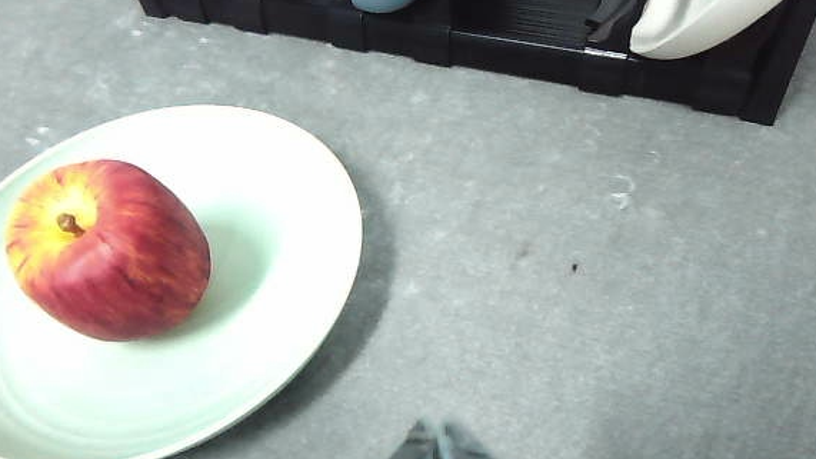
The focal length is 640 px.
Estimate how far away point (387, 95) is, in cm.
37.0
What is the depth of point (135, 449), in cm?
25.1
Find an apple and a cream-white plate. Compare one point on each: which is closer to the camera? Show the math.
Apple: at (109, 253), depth ≈ 23.8 cm
Cream-white plate: at (69, 403), depth ≈ 27.4 cm
Depths: 23.8 < 27.4
Closer to the camera: apple
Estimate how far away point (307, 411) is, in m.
0.267
